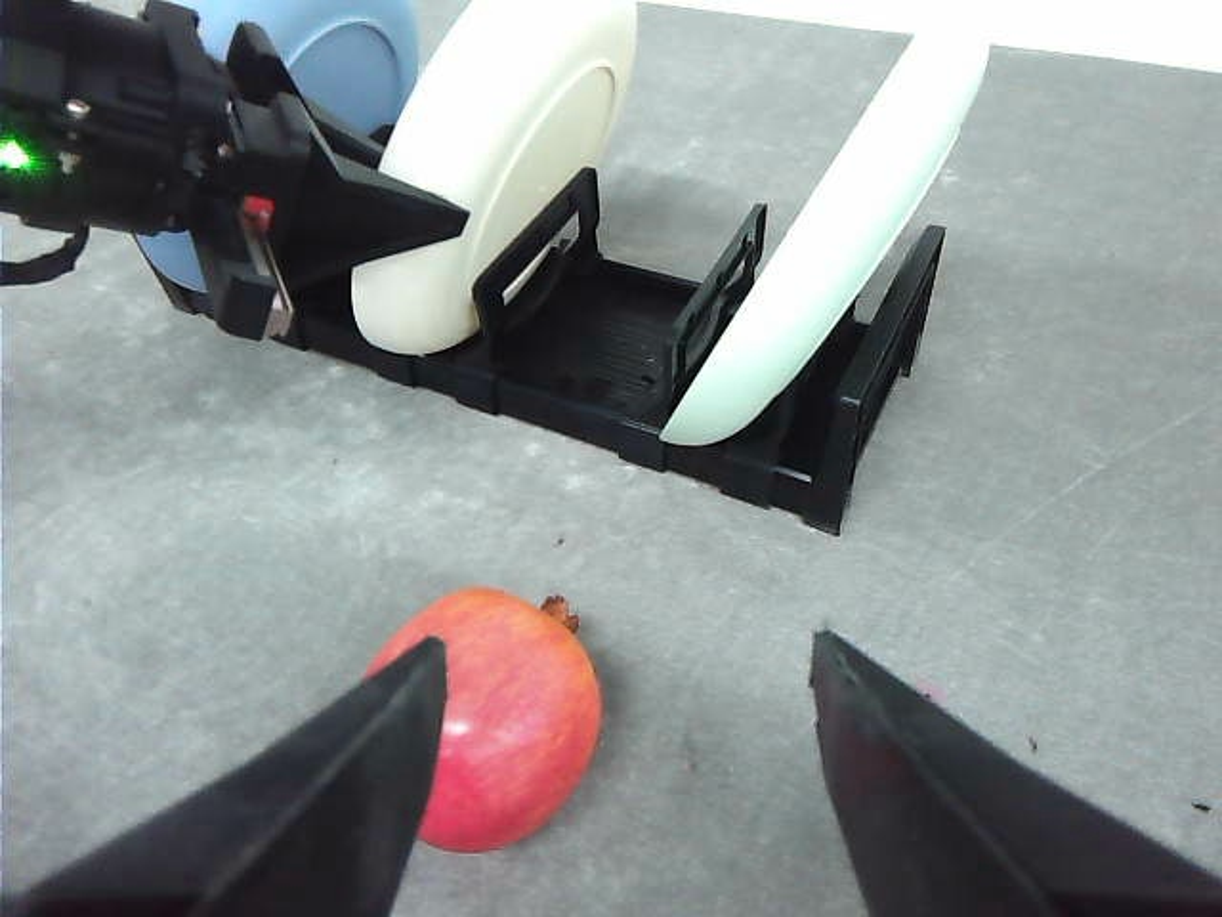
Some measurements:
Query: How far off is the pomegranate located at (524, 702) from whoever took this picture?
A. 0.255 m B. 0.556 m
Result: A.
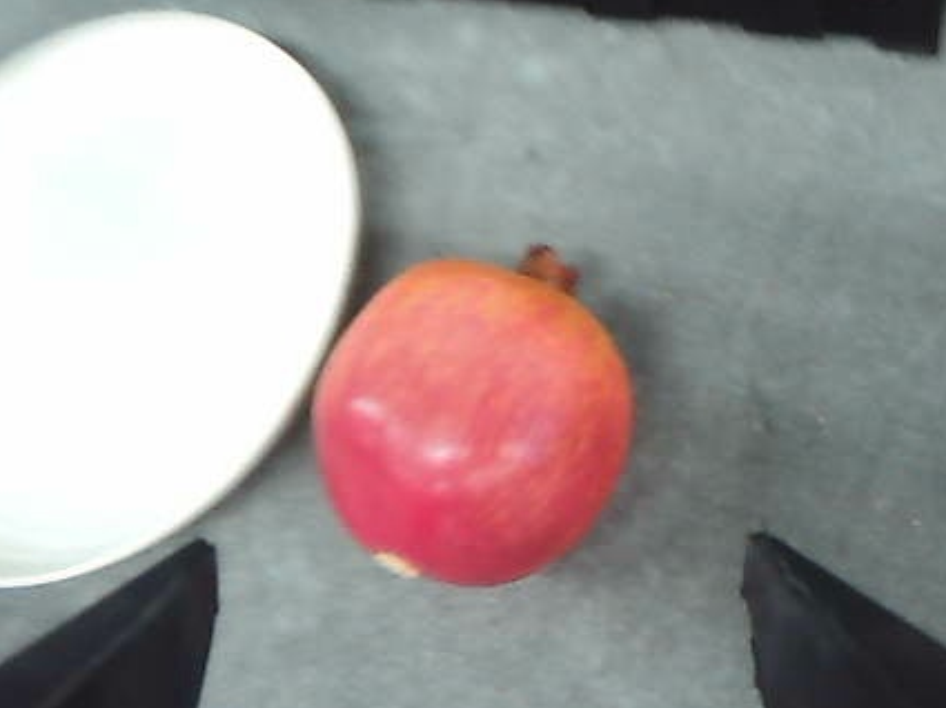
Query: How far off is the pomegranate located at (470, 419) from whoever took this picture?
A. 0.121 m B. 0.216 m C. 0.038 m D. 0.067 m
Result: B.
